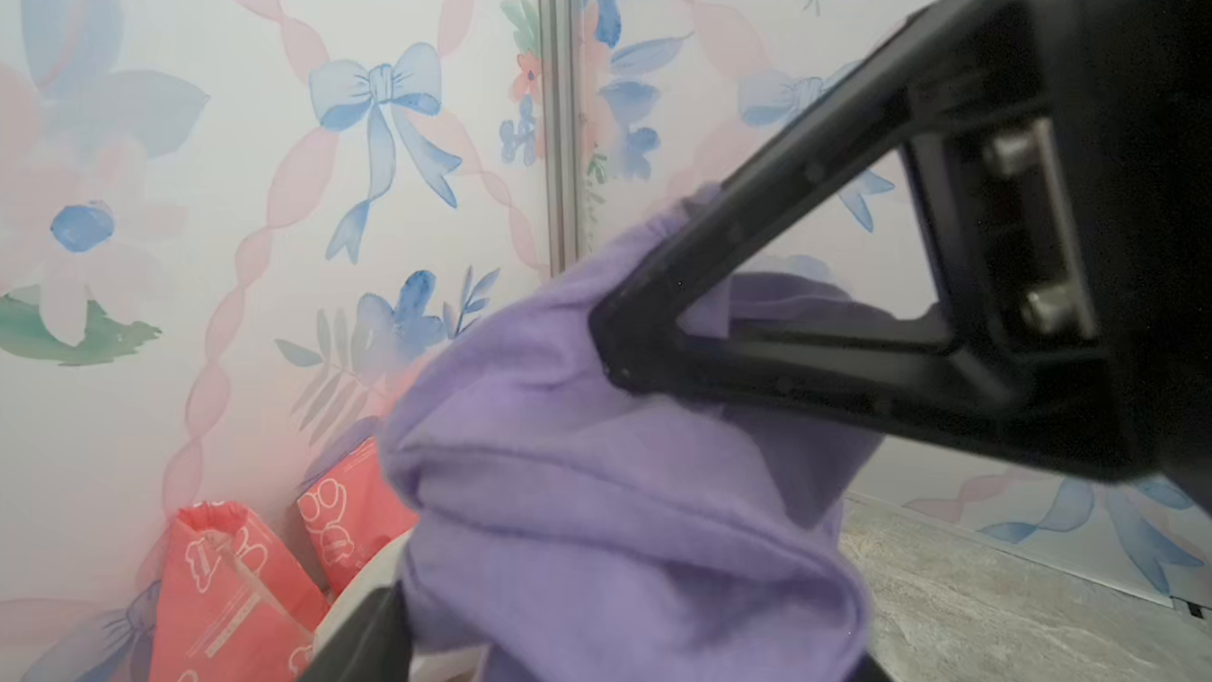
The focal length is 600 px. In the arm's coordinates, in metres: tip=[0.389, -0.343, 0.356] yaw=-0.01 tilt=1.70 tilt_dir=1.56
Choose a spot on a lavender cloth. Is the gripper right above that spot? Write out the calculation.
Lavender cloth: pixel (627, 535)
Going straight down, the gripper lands at: (588, 619)
Offset right in the image ≈ 0.006 m
Offset up in the image ≈ -0.003 m
Image right, in the arm's axes = (cos(yaw), sin(yaw)) = (cos(-0.01), sin(-0.01)) = (1.000, -0.010)
Image up, in the arm's axes = (-sin(yaw), cos(yaw)) = (0.010, 1.000)
Move = offset right · image right + offset up · image up = 0.006 · (1.000, -0.010) + (-0.003) · (0.010, 1.000) = (0.006, -0.003) m
Target = tip + move = (0.389, -0.343) + (0.006, -0.003) = (0.395, -0.346) m
Length of the move = √(0.006² + (-0.003)²) = 0.007 m
Lined up (within 0.02 m)? 0.007 < 0.02, so yes
